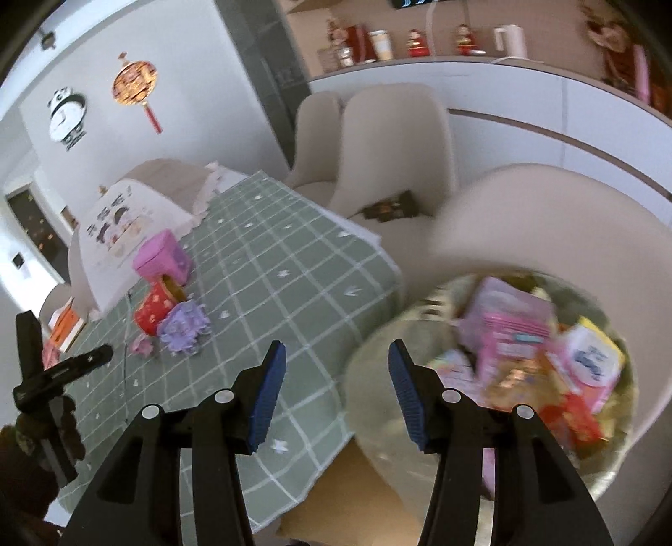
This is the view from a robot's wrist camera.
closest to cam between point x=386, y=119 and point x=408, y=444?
point x=408, y=444
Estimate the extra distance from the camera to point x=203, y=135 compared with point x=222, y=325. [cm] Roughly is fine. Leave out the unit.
133
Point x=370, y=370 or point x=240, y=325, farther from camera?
point x=240, y=325
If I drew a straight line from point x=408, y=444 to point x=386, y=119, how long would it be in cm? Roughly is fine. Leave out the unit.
86
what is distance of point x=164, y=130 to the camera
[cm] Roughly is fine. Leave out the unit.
142
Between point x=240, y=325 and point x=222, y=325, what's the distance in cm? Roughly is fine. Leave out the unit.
3
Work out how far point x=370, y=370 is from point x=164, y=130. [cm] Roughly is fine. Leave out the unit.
221
